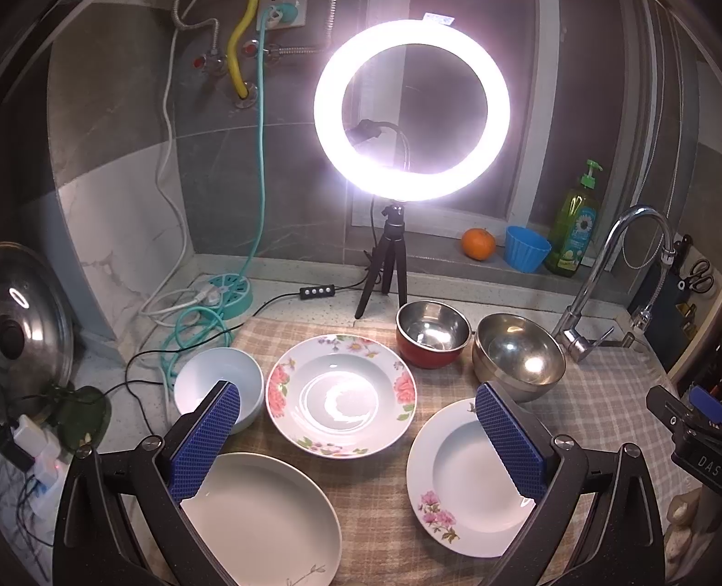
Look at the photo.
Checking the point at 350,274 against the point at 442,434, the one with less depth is the point at 442,434.
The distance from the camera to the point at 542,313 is 0.568 m.
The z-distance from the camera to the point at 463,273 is 0.558 m.
